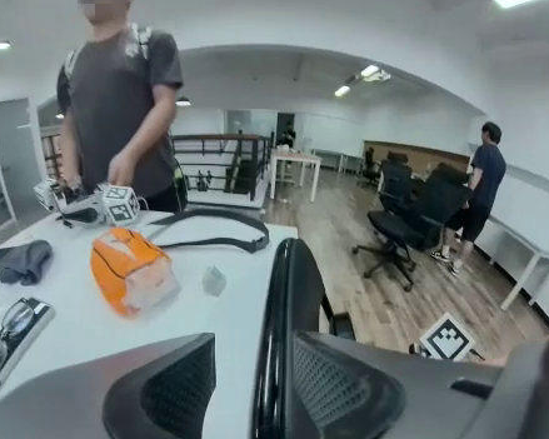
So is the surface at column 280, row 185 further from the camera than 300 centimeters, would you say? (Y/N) Y
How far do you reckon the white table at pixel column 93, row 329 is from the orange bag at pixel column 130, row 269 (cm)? 11.1
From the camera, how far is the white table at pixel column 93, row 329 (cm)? 16.1
